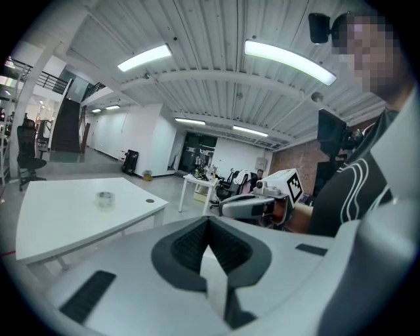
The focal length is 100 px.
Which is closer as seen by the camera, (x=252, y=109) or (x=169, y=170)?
(x=252, y=109)

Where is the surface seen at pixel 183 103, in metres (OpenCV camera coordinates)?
(-0.864, -2.084, 2.839)

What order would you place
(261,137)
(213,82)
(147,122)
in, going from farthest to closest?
1. (261,137)
2. (147,122)
3. (213,82)

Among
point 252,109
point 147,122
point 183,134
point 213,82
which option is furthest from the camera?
point 183,134

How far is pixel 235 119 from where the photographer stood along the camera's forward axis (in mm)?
3114

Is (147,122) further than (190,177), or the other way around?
(147,122)

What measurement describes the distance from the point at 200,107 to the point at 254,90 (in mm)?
1787

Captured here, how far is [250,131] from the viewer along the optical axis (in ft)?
9.208

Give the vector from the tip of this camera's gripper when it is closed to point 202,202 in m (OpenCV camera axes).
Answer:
(-0.187, 0.861, 2.375)

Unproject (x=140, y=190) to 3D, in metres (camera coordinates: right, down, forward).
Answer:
(-0.537, 0.171, 0.669)

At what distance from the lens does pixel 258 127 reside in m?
3.028

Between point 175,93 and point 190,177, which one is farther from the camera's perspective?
point 175,93

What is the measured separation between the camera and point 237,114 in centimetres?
275.4

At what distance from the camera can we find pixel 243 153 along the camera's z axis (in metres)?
4.038

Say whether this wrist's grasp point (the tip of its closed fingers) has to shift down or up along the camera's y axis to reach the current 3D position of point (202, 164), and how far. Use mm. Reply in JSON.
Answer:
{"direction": "up", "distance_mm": 107}

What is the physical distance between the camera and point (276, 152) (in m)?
3.819

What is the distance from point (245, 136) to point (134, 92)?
4229 millimetres

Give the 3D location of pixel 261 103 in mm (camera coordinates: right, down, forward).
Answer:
(1192, -1505, 1941)

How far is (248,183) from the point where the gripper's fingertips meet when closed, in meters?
2.166

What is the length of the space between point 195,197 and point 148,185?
1.427 meters

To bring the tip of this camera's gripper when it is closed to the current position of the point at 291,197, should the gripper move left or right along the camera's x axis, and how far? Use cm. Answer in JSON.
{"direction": "right", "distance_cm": 14.8}

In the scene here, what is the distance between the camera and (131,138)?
2963 mm

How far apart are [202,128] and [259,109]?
2529mm

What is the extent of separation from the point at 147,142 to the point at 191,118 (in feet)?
5.383

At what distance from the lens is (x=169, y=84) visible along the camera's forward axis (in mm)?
1913

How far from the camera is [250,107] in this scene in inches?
88.34

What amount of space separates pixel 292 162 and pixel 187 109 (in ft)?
12.988
